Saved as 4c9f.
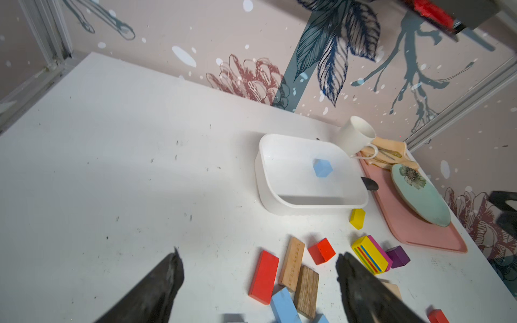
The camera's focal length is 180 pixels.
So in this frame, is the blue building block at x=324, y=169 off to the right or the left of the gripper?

Right.

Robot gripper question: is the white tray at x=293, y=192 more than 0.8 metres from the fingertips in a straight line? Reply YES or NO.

NO.

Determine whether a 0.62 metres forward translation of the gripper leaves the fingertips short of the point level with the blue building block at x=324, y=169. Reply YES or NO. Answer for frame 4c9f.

NO.

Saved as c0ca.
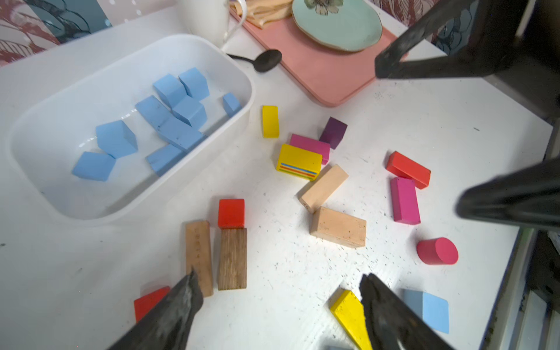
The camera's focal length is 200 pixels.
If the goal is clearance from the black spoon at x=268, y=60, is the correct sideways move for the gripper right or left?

Right.

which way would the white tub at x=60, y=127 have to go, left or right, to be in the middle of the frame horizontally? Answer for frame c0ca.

Right.

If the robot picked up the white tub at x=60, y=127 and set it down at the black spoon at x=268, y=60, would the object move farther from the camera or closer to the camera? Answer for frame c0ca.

Farther.

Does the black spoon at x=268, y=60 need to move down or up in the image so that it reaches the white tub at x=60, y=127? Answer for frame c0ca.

Down.

